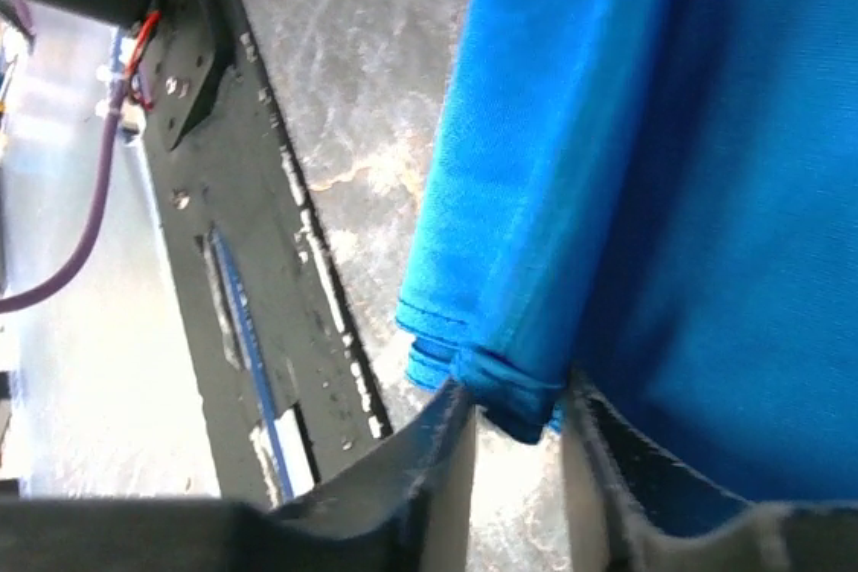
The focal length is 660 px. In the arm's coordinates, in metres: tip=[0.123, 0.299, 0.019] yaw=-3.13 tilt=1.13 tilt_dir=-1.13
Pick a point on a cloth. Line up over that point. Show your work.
Cloth: pixel (802, 200)
Where the gripper would land: (556, 381)
Error right in the picture ≈ 0.060 m
Error up in the picture ≈ 0.034 m
Picture right, in the arm's axes = (cos(yaw), sin(yaw)) = (cos(-3.13), sin(-3.13)) = (-1.000, -0.012)
Picture up, in the arm's axes = (-sin(yaw), cos(yaw)) = (0.012, -1.000)
Move = error right · picture right + error up · picture up = 0.060 · (-1.000, -0.012) + 0.034 · (0.012, -1.000) = (-0.060, -0.035) m
Goal = tip + move = (0.123, 0.299) + (-0.060, -0.035) = (0.063, 0.264) m
Distance to move = √((-0.060)² + (-0.035)²) = 0.069 m
Lined up before the move (within 0.02 m)? 0.069 ≥ 0.02, so no
